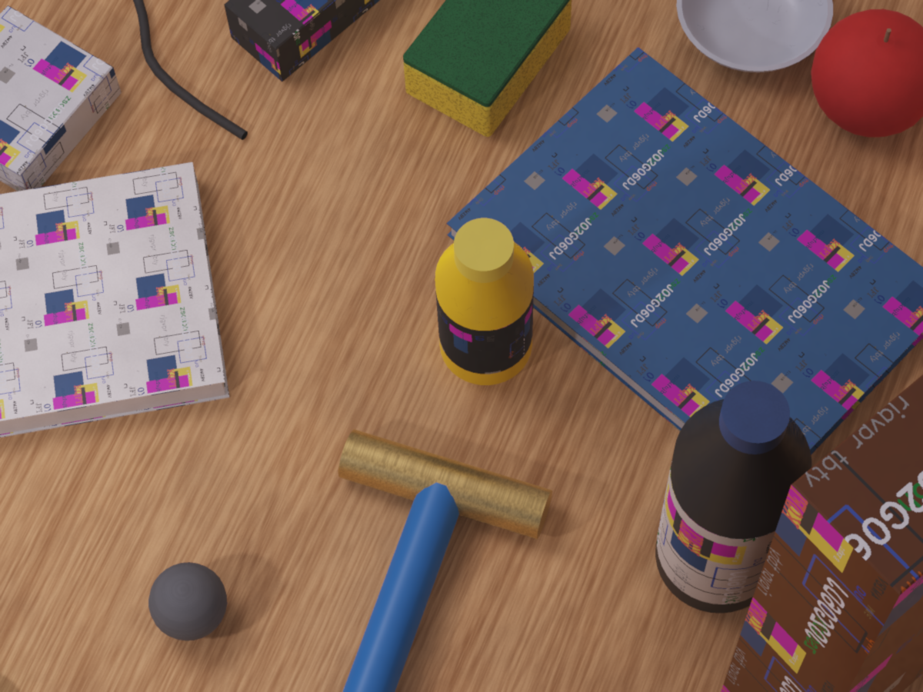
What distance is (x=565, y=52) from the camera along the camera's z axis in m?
1.217

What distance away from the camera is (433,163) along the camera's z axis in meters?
1.187

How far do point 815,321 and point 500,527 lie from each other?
0.207 meters

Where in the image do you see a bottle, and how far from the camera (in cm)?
(484,304), 104.8 cm

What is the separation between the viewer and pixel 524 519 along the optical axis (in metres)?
1.069

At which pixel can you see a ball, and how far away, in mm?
[188,601], 1037 mm

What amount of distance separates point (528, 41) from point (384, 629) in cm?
35.0

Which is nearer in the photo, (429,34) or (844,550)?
(844,550)

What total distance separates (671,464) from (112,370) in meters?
0.320

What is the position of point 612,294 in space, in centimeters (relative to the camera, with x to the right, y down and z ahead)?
(8.3, -2.8, 113.2)

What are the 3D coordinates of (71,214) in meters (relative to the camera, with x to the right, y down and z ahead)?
(-0.217, -0.074, 1.153)

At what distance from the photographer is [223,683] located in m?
1.059

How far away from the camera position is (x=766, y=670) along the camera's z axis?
947 mm

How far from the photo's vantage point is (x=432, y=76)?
1.169 meters

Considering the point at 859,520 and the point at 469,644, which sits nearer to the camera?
the point at 859,520

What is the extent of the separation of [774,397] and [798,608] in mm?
103

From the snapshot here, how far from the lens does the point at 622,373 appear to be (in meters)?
1.120

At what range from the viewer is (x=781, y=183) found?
1160 mm

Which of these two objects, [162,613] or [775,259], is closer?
[162,613]
